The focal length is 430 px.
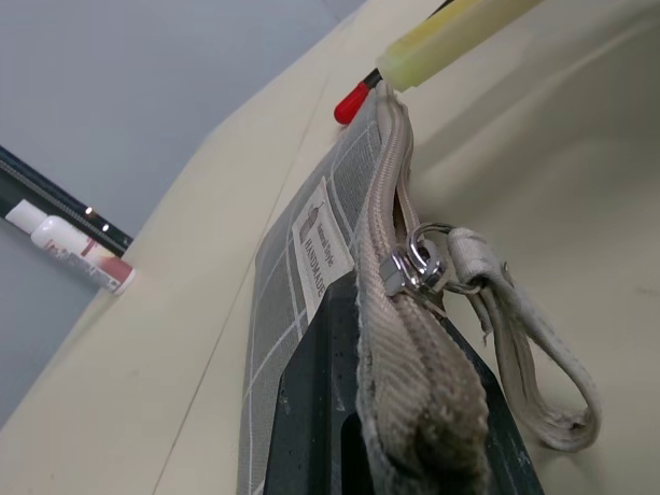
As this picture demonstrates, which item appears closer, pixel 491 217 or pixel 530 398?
pixel 530 398

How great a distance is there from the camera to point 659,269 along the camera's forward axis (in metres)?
0.101

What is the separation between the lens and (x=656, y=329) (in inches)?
3.64

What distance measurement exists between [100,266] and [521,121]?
44.7cm

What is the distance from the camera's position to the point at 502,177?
16.5 cm

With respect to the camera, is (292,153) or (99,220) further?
(99,220)

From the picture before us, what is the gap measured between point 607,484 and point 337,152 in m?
0.126

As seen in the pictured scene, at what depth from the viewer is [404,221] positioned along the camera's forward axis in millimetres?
89

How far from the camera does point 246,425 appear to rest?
16.7 cm

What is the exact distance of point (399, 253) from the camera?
0.074 m

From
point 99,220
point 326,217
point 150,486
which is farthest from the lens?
point 99,220

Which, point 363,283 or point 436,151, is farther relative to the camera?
point 436,151

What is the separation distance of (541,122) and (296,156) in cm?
23.5

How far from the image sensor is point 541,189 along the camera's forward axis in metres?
0.146

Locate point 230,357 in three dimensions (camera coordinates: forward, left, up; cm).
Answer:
(22.4, 5.2, -5.8)

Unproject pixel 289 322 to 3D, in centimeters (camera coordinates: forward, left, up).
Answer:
(14.6, 1.4, -2.6)

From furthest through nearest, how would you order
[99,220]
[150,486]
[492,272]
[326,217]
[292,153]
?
[99,220] > [292,153] > [150,486] > [326,217] > [492,272]

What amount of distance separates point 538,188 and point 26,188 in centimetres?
86.1

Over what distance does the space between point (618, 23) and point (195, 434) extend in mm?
261

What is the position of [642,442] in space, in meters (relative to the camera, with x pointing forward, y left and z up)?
(0.080, -0.060, -0.037)

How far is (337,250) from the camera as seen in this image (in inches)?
5.20

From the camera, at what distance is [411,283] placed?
6.9 centimetres

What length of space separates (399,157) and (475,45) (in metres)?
0.074
